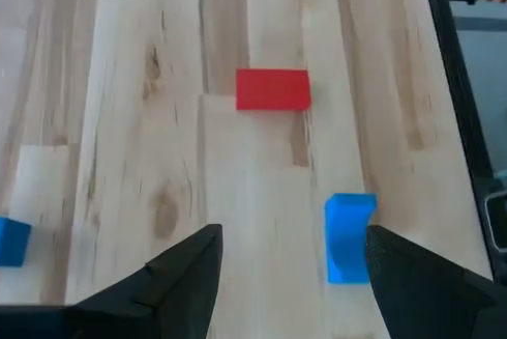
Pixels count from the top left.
On the screen, to get to the red rectangular block at column 272, row 87, which vertical direction does the small blue arch-shaped block at column 349, row 237 need to take?

up

In the photo, is the small blue arch-shaped block at column 349, row 237 right or left of the red rectangular block at column 272, row 87?

right

Can you tell me whether moving the gripper 0.26m forward would bring its fingertips beyond the red rectangular block at column 272, row 87? Return a boolean.

true

